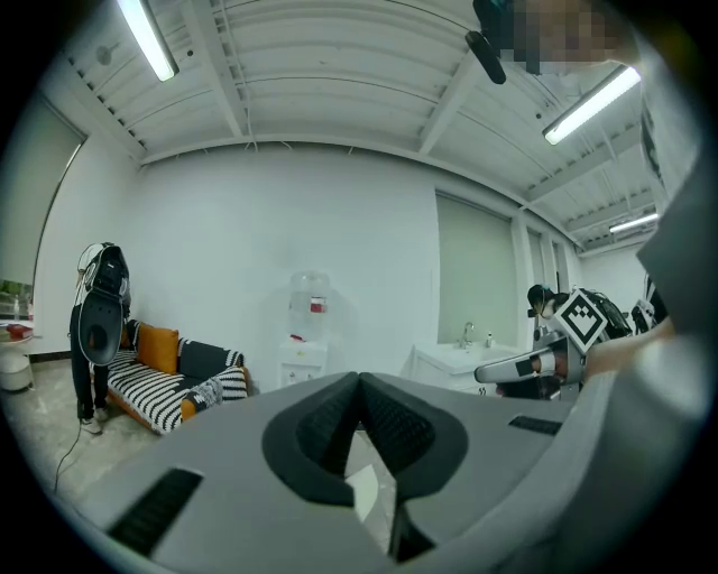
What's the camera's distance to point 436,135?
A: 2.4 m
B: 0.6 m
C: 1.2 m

C: 1.2 m

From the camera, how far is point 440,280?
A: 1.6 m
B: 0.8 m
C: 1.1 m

A: 1.6 m

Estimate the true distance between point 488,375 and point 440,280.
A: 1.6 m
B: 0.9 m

A: 1.6 m

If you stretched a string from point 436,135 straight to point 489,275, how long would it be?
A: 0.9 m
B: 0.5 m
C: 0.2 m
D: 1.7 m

D: 1.7 m

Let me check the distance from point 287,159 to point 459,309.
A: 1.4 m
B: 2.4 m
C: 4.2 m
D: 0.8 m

B: 2.4 m

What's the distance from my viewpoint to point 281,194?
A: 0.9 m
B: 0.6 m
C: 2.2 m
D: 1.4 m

D: 1.4 m

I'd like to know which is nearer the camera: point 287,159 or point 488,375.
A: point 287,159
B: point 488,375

B: point 488,375

